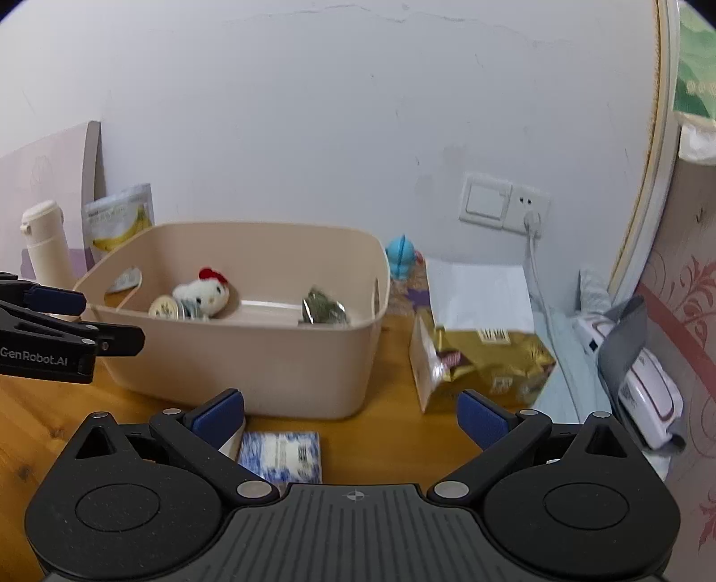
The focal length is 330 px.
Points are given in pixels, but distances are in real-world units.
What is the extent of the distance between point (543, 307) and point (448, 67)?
41.7 centimetres

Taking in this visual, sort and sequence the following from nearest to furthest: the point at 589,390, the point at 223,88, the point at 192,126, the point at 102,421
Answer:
the point at 102,421
the point at 589,390
the point at 223,88
the point at 192,126

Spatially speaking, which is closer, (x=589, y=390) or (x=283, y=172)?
(x=589, y=390)

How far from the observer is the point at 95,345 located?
0.131 meters

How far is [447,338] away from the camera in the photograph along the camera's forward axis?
30.0 centimetres

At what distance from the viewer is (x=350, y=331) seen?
0.220m

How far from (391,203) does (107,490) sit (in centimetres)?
57.7

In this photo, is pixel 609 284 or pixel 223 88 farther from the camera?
pixel 609 284

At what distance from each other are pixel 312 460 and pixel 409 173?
1.558 feet

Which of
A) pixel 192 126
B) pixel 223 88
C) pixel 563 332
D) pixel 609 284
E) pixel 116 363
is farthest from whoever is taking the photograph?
pixel 609 284

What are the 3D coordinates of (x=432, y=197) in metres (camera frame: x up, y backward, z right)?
(0.204, -0.549, 0.135)

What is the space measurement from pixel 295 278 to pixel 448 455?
0.890 feet

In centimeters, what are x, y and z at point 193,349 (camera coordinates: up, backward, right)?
(-2.6, -22.4, -11.8)

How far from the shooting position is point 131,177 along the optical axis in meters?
0.561

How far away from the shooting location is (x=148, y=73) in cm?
43.5

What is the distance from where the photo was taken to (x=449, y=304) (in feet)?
1.071

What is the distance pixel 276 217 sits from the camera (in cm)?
59.6

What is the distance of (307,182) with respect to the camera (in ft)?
1.823

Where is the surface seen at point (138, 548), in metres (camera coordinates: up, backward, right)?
(-0.037, -0.035, -0.034)

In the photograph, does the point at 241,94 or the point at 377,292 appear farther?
the point at 241,94

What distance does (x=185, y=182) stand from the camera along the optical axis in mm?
567

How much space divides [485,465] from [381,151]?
1.788 ft

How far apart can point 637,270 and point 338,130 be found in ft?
2.139
